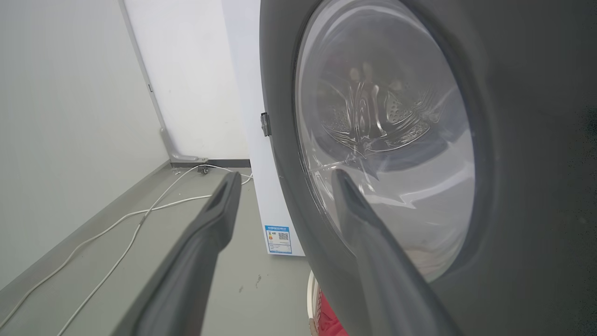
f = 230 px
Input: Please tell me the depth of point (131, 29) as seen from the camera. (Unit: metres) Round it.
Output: That's 0.98 metres.
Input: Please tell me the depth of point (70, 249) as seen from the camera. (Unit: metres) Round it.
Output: That's 0.80 metres.
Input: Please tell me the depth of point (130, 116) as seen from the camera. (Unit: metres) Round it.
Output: That's 1.01 metres.
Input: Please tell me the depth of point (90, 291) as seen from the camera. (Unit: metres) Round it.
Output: That's 0.66 metres.
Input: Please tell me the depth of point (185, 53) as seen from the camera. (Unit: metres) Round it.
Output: That's 1.01 metres.
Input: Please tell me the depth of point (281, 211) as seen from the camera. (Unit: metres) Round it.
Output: That's 0.60 metres.
